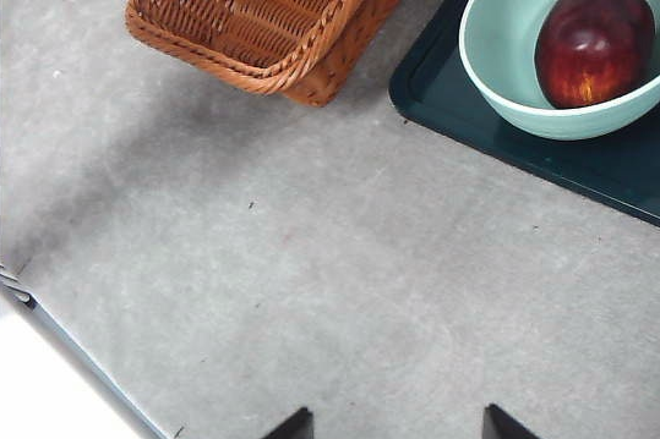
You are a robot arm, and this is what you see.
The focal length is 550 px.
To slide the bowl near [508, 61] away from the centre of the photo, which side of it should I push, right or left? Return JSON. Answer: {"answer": "left"}
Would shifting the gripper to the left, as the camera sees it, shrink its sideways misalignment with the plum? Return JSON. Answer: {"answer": "no"}
